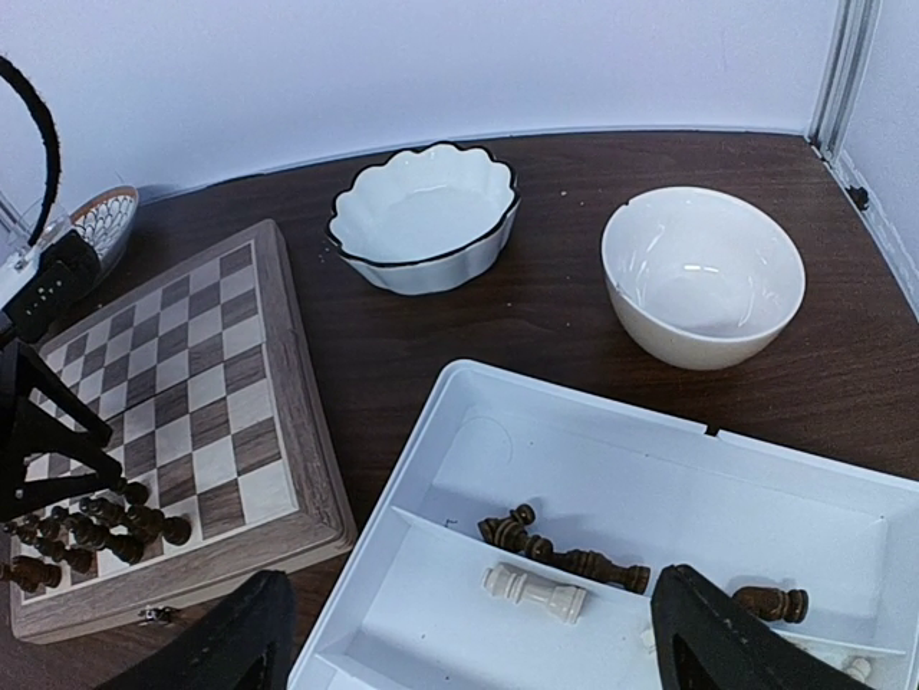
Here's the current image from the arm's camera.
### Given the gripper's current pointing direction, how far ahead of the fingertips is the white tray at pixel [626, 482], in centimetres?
12.4 centimetres.

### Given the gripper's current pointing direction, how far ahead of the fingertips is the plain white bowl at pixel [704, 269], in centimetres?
21.6 centimetres.

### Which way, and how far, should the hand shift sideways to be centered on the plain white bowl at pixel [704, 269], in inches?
5.9 inches to the right.

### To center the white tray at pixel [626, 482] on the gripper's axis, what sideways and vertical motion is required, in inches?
3.2 inches to the right; 2.9 inches down.

